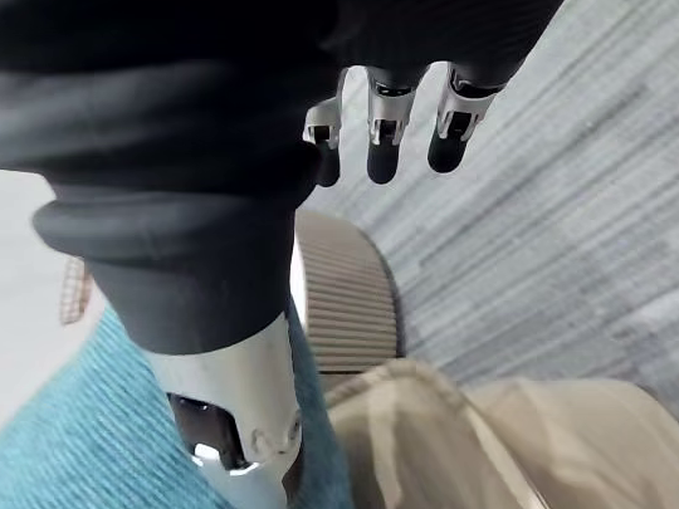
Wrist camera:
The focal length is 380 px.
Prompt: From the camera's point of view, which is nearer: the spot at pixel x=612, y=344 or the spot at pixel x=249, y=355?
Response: the spot at pixel x=249, y=355

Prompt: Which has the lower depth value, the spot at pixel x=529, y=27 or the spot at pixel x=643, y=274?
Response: the spot at pixel x=529, y=27

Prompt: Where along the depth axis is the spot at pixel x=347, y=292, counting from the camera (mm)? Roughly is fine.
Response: 785 mm

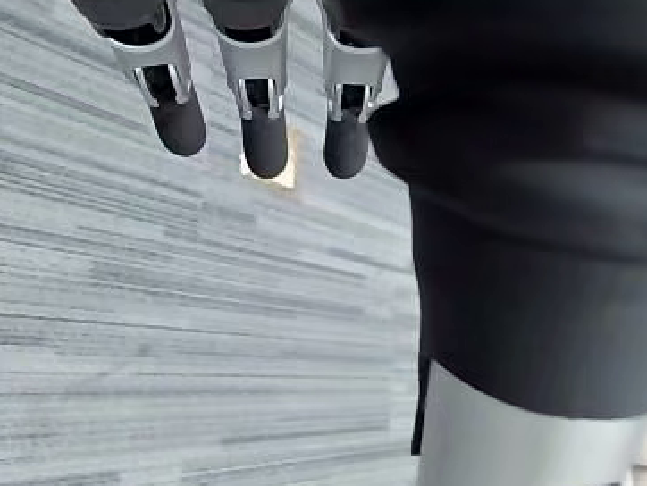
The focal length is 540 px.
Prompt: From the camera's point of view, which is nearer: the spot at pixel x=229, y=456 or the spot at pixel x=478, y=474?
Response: the spot at pixel x=478, y=474

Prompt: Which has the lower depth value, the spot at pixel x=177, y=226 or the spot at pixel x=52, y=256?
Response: the spot at pixel x=52, y=256

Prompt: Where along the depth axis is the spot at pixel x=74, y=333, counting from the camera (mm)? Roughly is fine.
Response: 619 mm

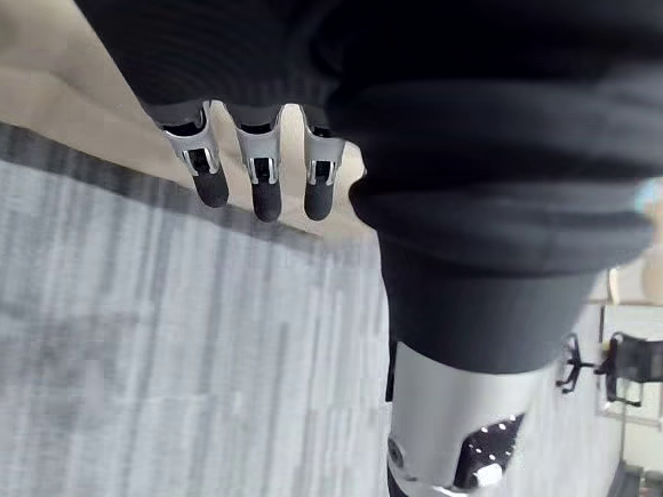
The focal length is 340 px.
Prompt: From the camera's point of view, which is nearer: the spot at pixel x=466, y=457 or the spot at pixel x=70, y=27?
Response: the spot at pixel x=466, y=457

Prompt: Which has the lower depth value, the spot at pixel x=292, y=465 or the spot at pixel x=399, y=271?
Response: the spot at pixel x=399, y=271

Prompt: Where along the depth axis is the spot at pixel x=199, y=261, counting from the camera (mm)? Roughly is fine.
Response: 668 mm

